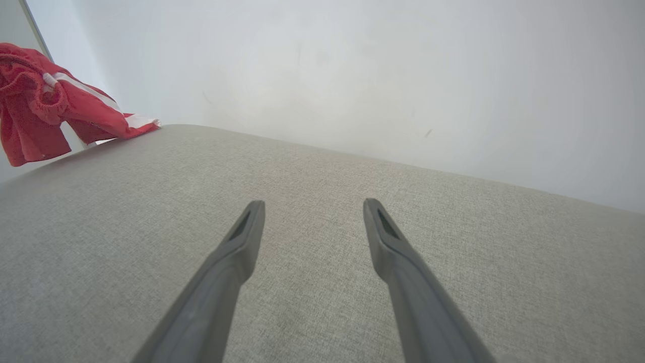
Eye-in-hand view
For my depth test, please say which of the plain white wall at x=353, y=75 and the spot at x=298, y=117 is the farther object. -> spot at x=298, y=117
Distance, the plain white wall at x=353, y=75 to the spot at x=298, y=117, in centimeters? -> 16
How far off is the spot at x=139, y=45 from the spot at x=482, y=221, in centimeters? -> 94
quick q: the spot at x=432, y=84 farther from cam than the spot at x=484, y=334? -> Yes.
